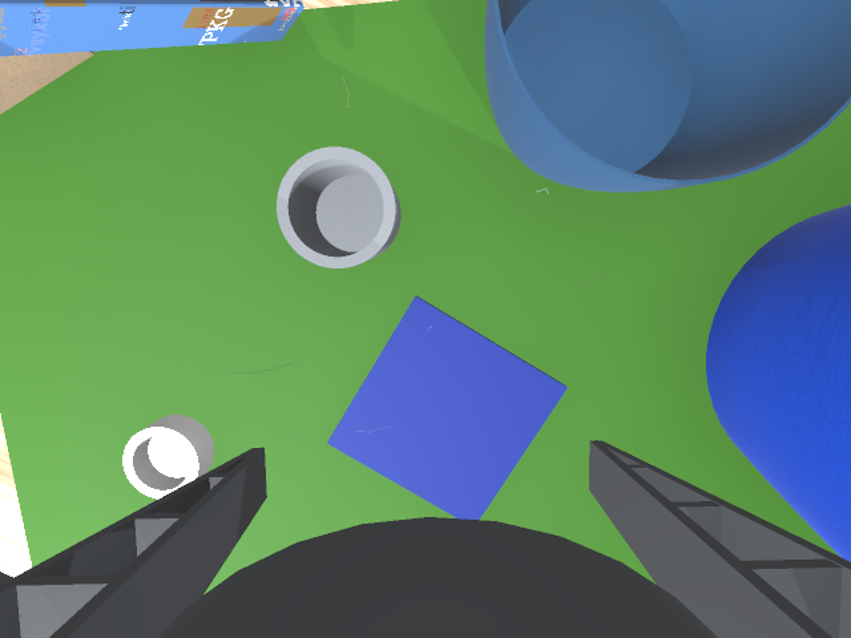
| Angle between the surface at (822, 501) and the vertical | 6° |
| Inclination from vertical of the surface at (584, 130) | 90° |
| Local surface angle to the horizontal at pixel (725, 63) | 82° |
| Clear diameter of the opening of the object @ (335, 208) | 1.3 inches |
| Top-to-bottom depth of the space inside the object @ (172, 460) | 0.5 inches |
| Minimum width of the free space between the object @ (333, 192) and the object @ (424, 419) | 0.9 inches |
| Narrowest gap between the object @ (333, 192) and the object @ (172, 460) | 3.9 inches |
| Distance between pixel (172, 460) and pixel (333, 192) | 5.6 inches |
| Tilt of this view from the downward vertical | 9° |
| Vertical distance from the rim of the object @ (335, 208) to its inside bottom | 1.5 inches |
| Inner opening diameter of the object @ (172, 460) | 1.0 inches |
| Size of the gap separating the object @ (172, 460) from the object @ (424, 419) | 2.1 inches |
